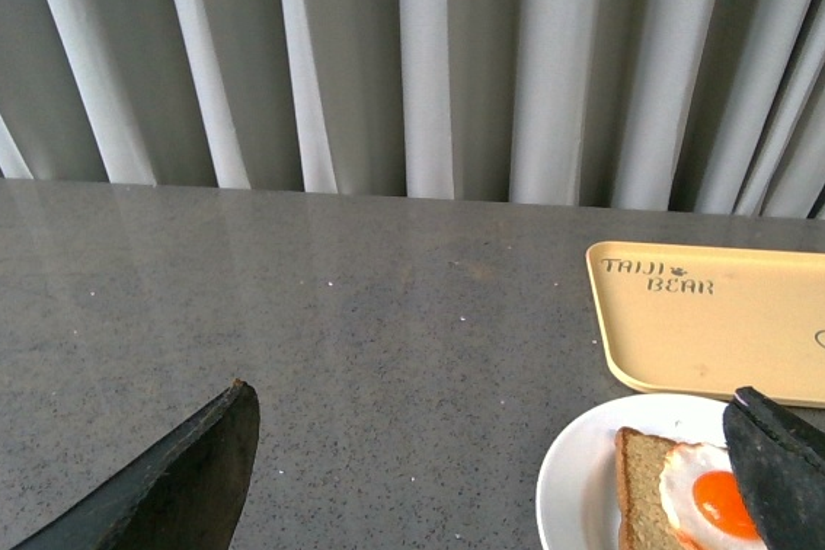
Prompt: So how far away from us is the plate at (575, 491) in this picture?
[A] 33.9 centimeters [B] 15.8 centimeters
Response: A

Prompt: Move the jaws to point at the plate at (575, 491): how far each way?
[A] 7.4 centimeters to the right and 20.9 centimeters up [B] 7.4 centimeters to the left and 20.9 centimeters up [C] 7.4 centimeters to the left and 20.9 centimeters down [D] 7.4 centimeters to the right and 20.9 centimeters down
Response: D

